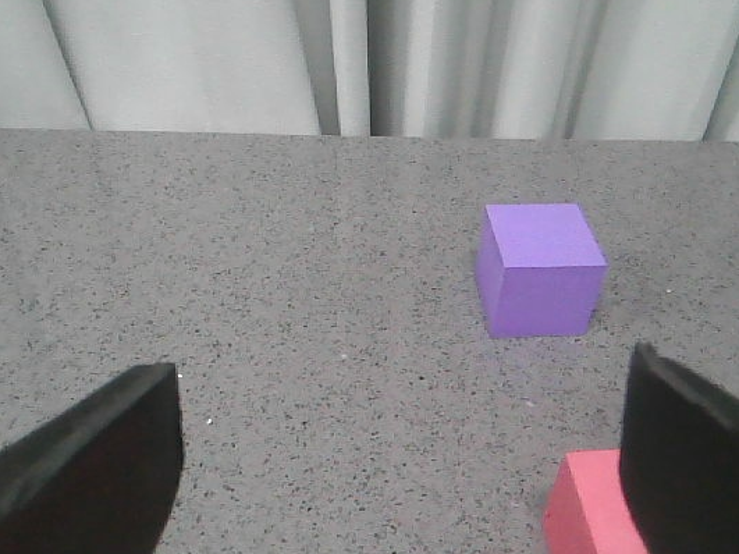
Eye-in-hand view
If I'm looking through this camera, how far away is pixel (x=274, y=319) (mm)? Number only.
438

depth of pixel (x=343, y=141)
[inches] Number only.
23.6

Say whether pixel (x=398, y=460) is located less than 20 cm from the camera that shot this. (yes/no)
no

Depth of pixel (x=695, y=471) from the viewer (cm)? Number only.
8.6

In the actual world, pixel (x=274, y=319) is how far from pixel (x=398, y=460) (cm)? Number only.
12.7

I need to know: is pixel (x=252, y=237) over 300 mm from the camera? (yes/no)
yes

